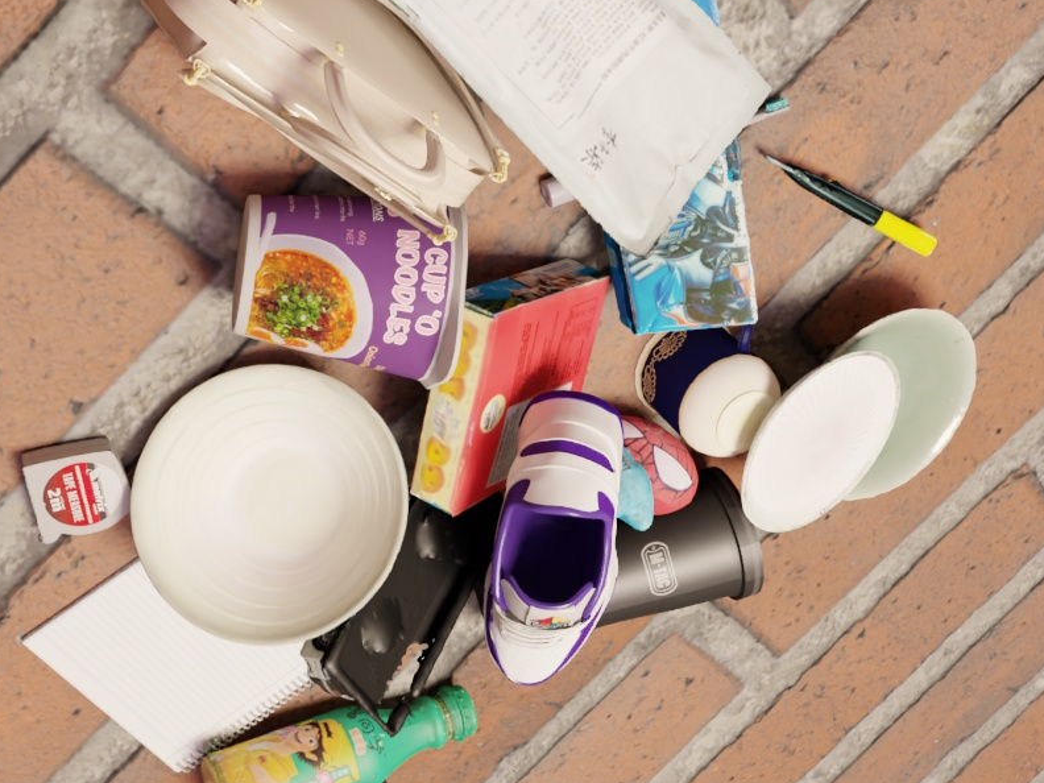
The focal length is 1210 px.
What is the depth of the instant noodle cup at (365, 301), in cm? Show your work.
Opposite edges: (234, 290), (464, 290)
Physical size across the line of sight ≈ 13.7 cm
Size in pixels = 464 − 234 = 230 px
Distance = focal length × physical size ÷ size in pixels = 1210 × 13.7 ÷ 230 = 72.1 cm
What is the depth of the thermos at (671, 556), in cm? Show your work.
Opposite edges: (616, 545), (761, 545)
Physical size across the line of sight ≈ 11.2 cm
Size in pixels = 761 − 616 = 145 px
Distance = focal length × physical size ÷ size in pixels = 1210 × 11.2 ÷ 145 = 93.5 cm
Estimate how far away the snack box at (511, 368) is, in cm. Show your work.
Opposite edges: (555, 262), (458, 515)
Physical size across the line of sight ≈ 18.0 cm
Size in pixels = √((555 − 458)² + (515 − 262)²) = 271 px
Distance = focal length × physical size ÷ size in pixels = 1210 × 18.0 ÷ 271 = 80.4 cm
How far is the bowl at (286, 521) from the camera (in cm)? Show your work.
Opposite edges: (130, 503), (409, 503)
Physical size across the line of sight ≈ 18.1 cm
Size in pixels = 409 − 130 = 279 px
Distance = focal length × physical size ÷ size in pixels = 1210 × 18.1 ÷ 279 = 78.5 cm
